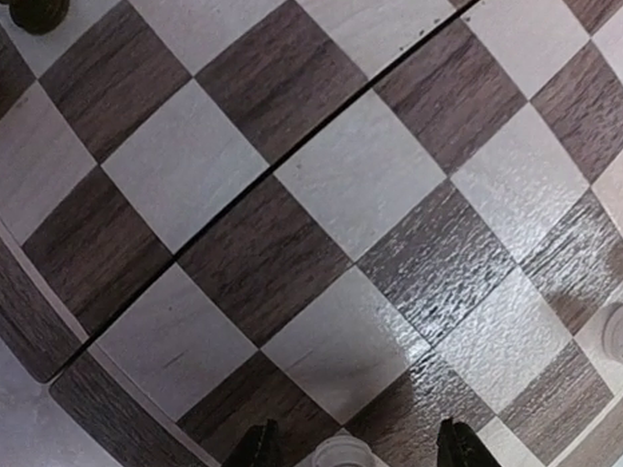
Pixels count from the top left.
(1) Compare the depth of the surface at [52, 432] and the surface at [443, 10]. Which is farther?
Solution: the surface at [52, 432]
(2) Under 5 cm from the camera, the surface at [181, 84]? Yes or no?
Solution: no
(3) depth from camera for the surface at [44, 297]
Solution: 10.7 cm
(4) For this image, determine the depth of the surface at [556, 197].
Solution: 11.2 cm
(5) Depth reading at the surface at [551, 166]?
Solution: 11.1 cm
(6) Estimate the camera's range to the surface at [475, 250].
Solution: 11.2 cm
